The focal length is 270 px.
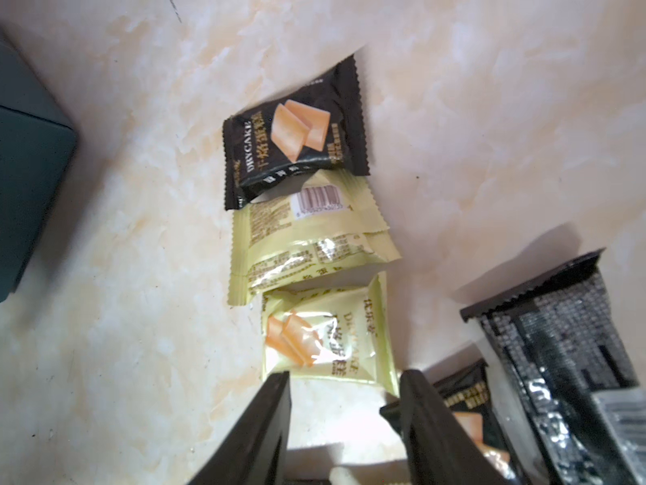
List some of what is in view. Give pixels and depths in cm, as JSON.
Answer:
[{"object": "black packet", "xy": [465, 399], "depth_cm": 11.0}, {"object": "pale yellow-green packet", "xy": [329, 340], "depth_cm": 13.4}]

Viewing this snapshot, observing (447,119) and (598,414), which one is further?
(447,119)

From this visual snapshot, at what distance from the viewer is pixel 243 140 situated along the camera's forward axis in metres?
0.154

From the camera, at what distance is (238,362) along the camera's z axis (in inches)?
6.95

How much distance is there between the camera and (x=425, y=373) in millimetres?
130

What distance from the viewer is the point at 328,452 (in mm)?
151

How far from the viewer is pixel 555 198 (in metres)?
0.108

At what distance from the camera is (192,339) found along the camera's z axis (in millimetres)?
193

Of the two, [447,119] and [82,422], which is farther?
[82,422]

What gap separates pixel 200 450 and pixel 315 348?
0.124 metres

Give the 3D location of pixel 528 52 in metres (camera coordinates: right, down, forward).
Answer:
(0.090, -0.077, 0.111)

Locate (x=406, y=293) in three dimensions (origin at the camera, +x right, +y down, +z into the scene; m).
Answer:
(0.042, 0.023, 0.134)

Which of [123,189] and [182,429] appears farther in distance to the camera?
[123,189]

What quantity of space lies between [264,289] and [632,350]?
0.154m

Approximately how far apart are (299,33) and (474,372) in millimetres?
188

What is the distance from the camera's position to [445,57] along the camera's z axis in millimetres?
125

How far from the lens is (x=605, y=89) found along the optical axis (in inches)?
3.95
